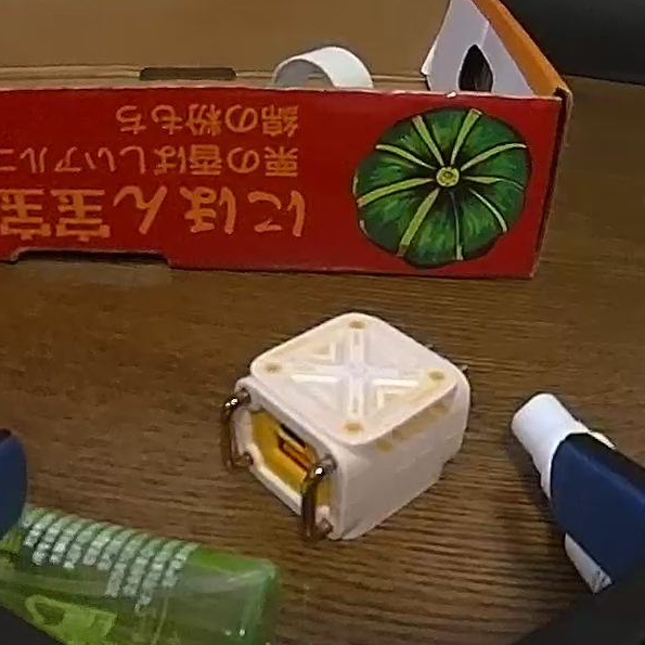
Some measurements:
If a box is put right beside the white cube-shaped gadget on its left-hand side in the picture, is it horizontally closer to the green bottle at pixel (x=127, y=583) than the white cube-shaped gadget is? Yes
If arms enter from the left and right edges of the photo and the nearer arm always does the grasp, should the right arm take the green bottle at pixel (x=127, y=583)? No
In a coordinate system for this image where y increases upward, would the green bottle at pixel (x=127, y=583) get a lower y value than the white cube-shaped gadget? Yes
